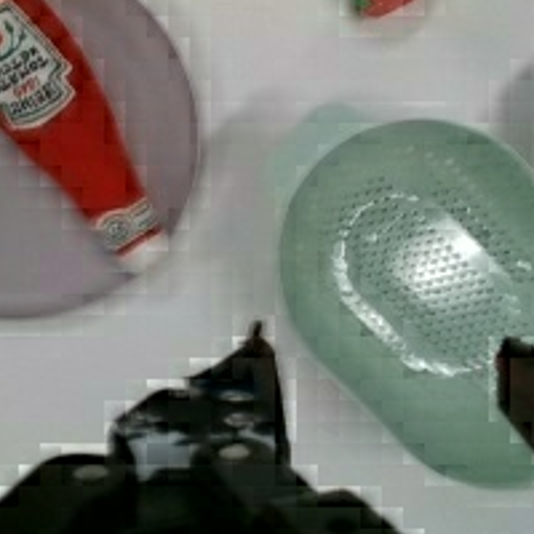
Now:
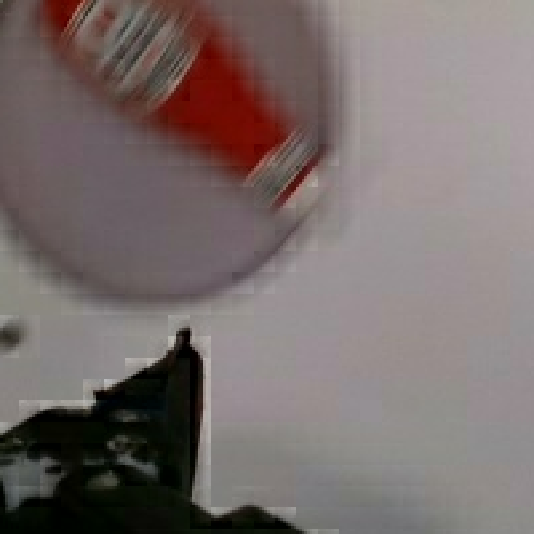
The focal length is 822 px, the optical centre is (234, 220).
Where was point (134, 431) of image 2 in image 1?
on the gripper
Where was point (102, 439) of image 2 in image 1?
on the gripper
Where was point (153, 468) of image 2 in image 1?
on the gripper
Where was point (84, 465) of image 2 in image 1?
on the gripper
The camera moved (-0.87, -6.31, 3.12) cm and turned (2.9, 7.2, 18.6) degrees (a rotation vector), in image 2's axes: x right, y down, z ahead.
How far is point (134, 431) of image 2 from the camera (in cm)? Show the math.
In image 1: it moves with the camera, so can't triangulate
Estimated depth ≈ 11.8 cm
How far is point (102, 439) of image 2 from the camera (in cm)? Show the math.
In image 1: it moves with the camera, so can't triangulate
Estimated depth ≈ 11.5 cm
